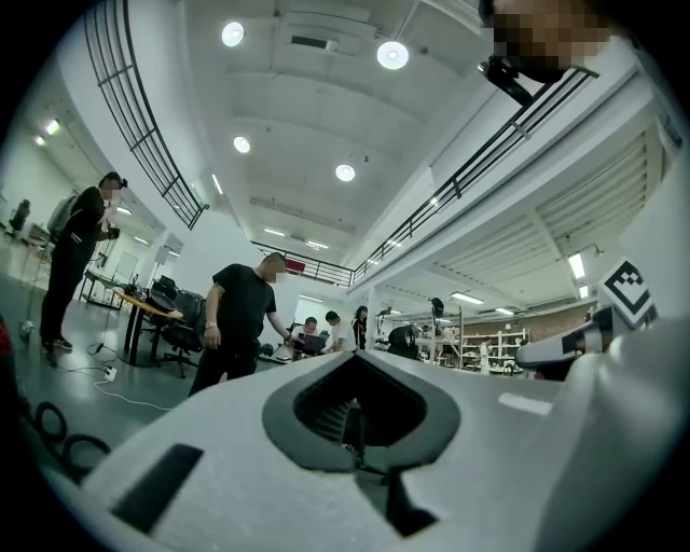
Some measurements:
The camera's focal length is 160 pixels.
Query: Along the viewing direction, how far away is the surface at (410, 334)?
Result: 1.02 m from the camera.
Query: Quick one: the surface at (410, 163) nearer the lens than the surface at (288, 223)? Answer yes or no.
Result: Yes
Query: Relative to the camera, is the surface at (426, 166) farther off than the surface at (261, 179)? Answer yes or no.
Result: No
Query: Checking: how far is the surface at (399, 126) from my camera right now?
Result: 3.07 m or so.
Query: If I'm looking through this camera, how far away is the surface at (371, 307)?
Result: Depth: 3.71 m.
